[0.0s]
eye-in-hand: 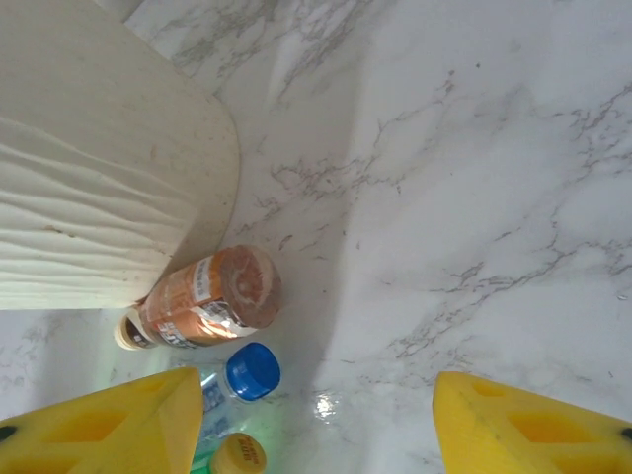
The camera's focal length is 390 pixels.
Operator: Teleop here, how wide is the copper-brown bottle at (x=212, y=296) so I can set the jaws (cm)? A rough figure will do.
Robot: 5
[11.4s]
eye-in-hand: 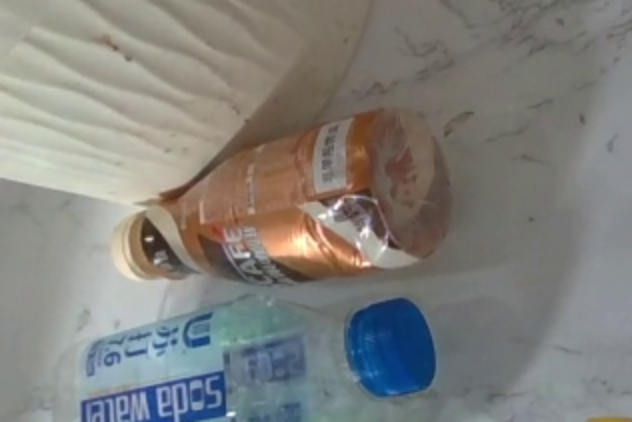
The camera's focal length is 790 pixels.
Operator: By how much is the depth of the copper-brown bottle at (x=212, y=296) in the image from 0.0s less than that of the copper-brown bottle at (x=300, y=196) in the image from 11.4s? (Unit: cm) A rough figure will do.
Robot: 5
